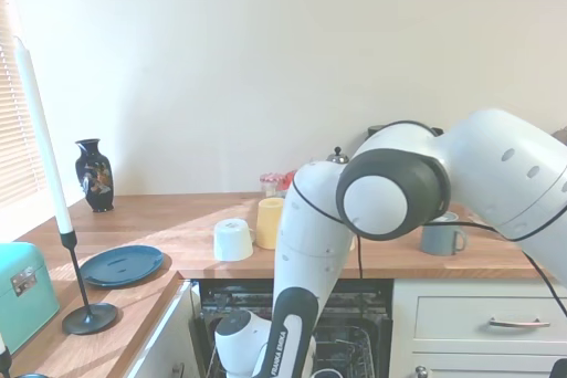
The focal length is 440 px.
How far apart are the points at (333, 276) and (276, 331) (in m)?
0.12
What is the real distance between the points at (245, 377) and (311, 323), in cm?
22.9
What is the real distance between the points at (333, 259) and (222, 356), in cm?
29.0
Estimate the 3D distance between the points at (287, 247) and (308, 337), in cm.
13.8
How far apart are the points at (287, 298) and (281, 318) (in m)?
0.04
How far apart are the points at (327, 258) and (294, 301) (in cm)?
7.8
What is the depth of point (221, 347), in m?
0.78
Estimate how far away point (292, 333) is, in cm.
65.4
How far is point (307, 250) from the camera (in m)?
0.63
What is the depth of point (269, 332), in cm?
78.0
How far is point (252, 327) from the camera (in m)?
0.78
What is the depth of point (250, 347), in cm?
78.1
